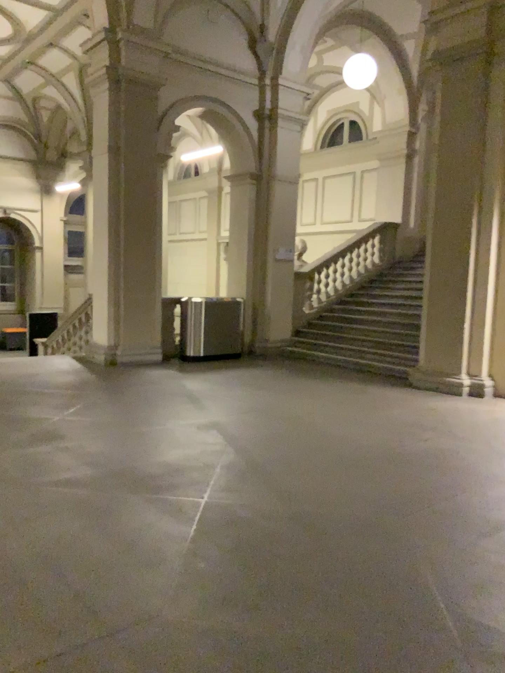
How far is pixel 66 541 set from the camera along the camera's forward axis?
9.22 ft

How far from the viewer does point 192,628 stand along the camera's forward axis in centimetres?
217

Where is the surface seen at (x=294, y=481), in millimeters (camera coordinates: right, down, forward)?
(290, 1023, 3777)

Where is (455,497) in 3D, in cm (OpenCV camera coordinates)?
(130, 107, 359)

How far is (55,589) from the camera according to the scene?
2404mm

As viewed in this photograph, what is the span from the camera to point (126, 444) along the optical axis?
4.41 metres

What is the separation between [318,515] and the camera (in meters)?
3.25

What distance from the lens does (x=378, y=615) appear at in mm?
2291

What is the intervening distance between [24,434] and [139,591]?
8.44ft

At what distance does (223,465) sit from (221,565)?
1401mm

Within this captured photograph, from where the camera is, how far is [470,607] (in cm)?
238

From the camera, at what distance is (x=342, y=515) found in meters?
3.26

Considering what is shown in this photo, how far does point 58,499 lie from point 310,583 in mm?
1625

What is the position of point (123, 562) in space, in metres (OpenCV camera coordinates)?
(-0.60, 1.09, 2.62)

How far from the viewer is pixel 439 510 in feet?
11.1
